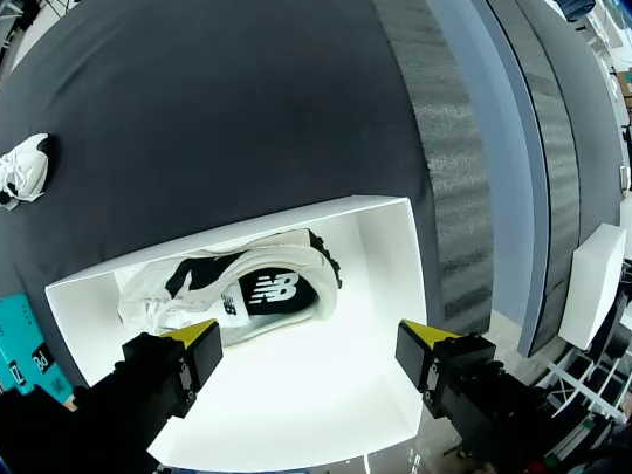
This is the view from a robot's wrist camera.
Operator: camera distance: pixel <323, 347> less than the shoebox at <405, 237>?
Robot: No
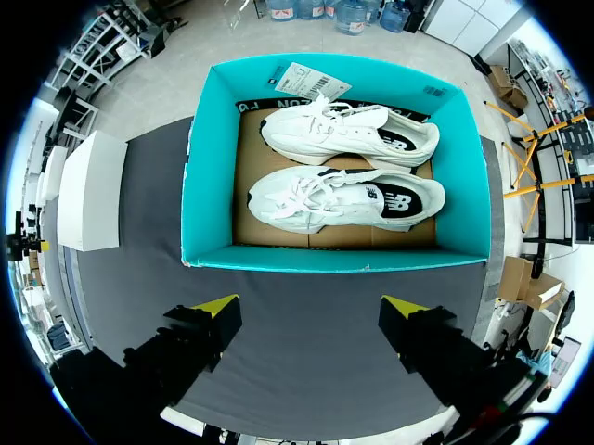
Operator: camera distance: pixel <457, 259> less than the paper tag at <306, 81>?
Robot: Yes
